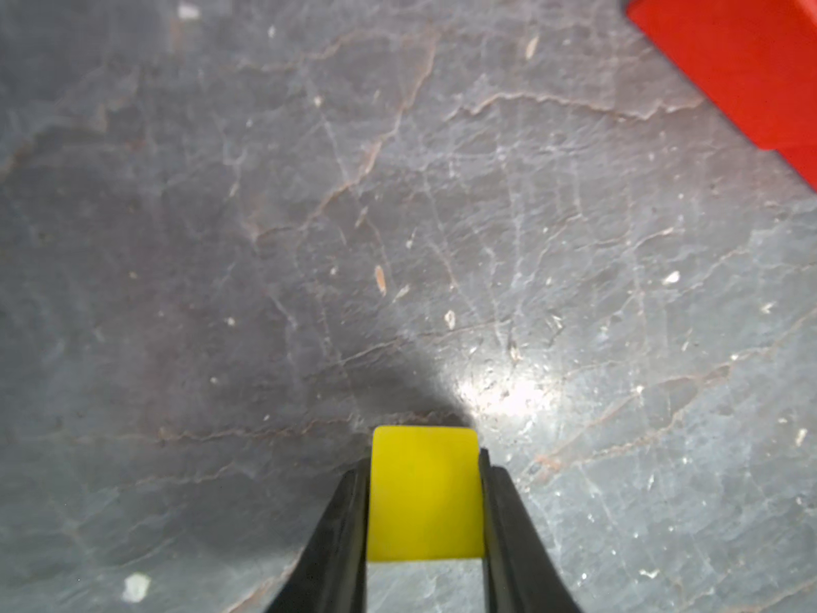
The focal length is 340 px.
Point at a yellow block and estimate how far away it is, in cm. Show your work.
Position in the image: (428, 504)
Edges: (370, 493), (481, 493)
Size in pixels = 481 − 370 = 111 px
Physical size ≈ 2.8 cm
Depth = focal length × physical size / size in pixels = 340 × 2.8 / 111 = 8.6 cm
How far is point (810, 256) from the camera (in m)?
0.114
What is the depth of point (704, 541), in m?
0.128
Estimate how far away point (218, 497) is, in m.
0.090
